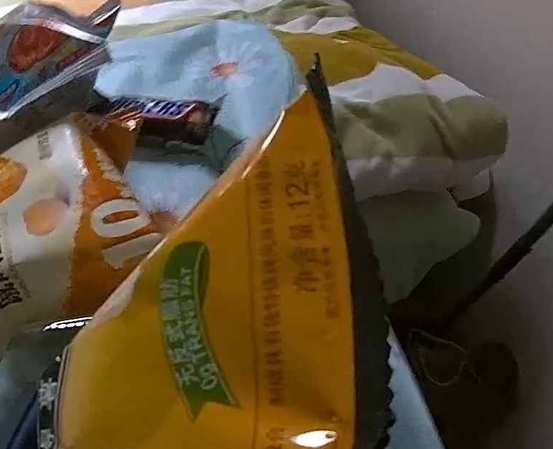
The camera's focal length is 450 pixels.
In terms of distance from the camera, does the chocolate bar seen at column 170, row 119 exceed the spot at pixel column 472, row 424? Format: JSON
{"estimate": false}
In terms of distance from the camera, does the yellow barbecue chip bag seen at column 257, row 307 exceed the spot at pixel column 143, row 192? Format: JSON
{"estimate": false}
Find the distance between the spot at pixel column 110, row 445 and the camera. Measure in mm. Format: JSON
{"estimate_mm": 68}
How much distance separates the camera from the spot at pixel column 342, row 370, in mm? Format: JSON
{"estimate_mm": 68}
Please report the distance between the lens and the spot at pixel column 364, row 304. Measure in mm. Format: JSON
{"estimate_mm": 74}
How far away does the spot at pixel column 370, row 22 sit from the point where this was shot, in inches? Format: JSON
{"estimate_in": 39}
